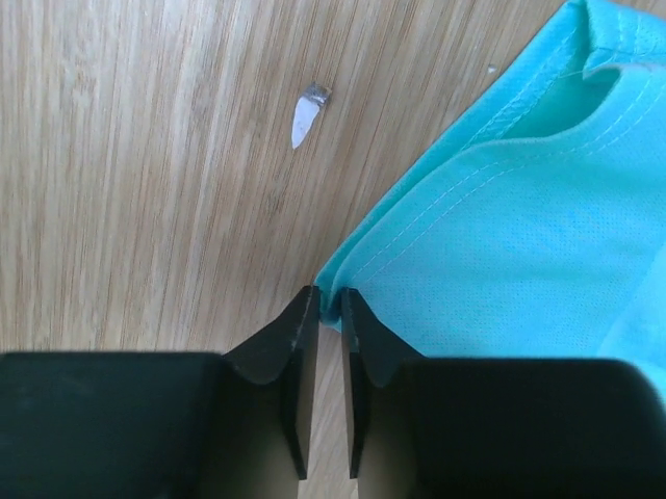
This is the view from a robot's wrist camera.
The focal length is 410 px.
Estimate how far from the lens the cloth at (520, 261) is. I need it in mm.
152 mm.

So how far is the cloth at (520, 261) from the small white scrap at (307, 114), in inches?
3.7 in.

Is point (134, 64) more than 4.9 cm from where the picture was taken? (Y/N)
Y.

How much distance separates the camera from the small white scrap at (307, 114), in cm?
12.8 cm.

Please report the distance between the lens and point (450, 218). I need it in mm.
144 mm.

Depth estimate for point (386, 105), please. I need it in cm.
13.0 cm.

